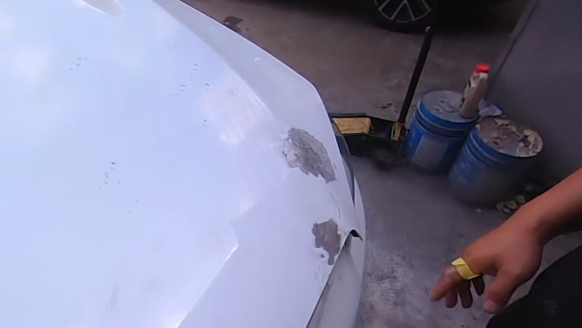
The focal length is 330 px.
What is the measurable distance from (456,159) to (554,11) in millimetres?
703

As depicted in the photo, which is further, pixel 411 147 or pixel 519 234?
pixel 411 147

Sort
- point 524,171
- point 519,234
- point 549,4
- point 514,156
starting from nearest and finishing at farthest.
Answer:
point 519,234
point 549,4
point 514,156
point 524,171

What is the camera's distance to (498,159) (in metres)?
1.47

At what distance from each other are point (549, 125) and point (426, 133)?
0.51 metres

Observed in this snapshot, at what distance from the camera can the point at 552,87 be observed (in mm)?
1396

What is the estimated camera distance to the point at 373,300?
1.28 metres

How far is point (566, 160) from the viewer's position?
1.50 metres

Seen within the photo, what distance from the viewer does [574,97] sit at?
1.38 m

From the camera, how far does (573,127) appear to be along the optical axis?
1.42 metres

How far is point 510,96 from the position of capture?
147.4 cm

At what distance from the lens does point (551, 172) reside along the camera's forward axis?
1534 mm

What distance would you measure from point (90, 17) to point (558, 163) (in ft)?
6.32

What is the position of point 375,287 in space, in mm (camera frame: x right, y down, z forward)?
(339, 496, 1325)

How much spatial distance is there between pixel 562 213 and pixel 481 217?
1275mm

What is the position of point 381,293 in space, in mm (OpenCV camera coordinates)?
(358, 512, 1310)

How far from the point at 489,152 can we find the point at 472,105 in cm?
23.4

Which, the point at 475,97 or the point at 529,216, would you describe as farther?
the point at 475,97

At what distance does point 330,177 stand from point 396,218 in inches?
43.93

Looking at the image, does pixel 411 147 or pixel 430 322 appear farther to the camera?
pixel 411 147

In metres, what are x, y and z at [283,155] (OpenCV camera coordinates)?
(-0.012, -0.013, 0.544)

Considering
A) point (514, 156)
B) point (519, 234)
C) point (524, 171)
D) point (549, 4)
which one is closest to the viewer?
point (519, 234)

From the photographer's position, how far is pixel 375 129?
182.8 cm
